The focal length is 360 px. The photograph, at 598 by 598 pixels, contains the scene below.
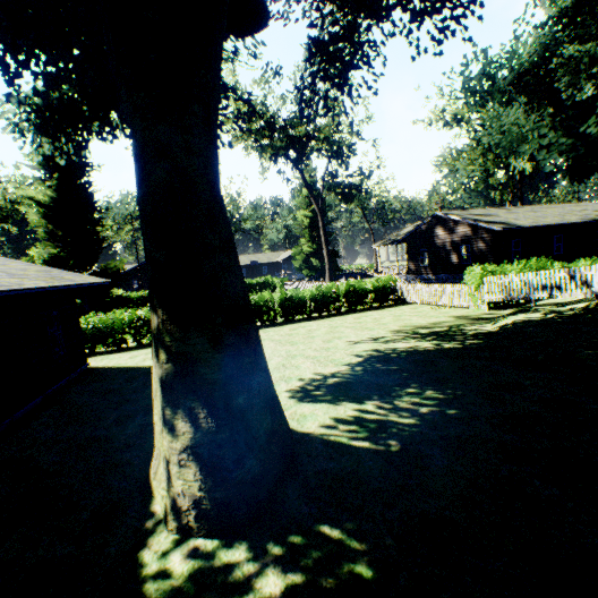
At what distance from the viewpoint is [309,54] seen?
14475 millimetres

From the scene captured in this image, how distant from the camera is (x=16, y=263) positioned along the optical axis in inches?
541

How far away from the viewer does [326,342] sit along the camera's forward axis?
15.6 m

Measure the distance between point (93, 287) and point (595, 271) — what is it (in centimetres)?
3529

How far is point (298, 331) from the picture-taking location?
61.8ft

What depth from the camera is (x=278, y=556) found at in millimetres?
4284

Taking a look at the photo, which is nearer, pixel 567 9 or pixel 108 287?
pixel 567 9

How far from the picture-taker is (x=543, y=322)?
1363cm

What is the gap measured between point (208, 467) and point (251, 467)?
24.2 inches

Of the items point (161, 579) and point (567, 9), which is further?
point (567, 9)

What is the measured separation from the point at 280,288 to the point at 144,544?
41782 millimetres

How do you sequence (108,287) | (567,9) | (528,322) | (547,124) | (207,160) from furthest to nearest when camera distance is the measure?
1. (108,287)
2. (547,124)
3. (567,9)
4. (528,322)
5. (207,160)

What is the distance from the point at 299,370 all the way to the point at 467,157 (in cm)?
5430

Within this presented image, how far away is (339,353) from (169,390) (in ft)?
29.0

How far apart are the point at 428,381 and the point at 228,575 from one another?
7.25 metres

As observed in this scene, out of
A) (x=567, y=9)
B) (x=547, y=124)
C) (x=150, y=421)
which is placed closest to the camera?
(x=150, y=421)

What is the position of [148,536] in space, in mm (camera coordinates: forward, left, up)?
(4798, 2066, -3274)

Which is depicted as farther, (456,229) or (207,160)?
(456,229)

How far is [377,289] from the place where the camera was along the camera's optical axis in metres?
24.5

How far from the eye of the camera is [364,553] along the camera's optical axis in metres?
4.24

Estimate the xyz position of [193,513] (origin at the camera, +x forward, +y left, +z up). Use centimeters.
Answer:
(473, 143, -290)

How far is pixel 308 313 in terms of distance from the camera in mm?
23547

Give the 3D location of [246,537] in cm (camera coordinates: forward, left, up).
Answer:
(464, 69, -315)
